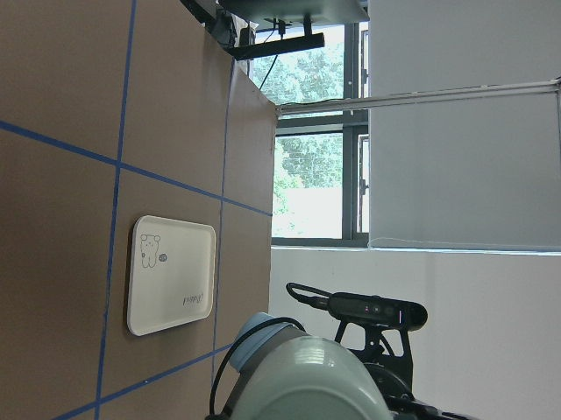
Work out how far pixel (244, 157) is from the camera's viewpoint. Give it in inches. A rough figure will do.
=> Depth: 48 in.
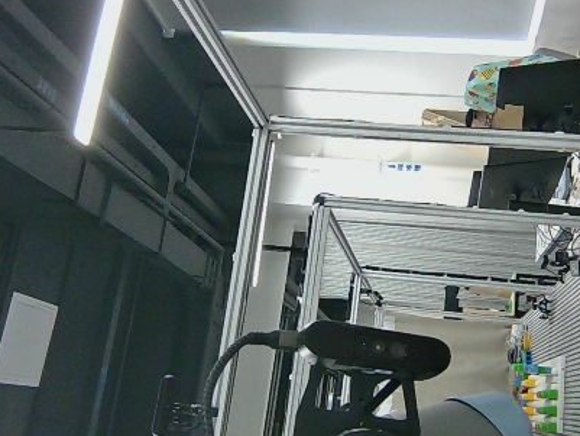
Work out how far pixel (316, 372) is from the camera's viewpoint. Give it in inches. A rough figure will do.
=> Depth: 16 in.
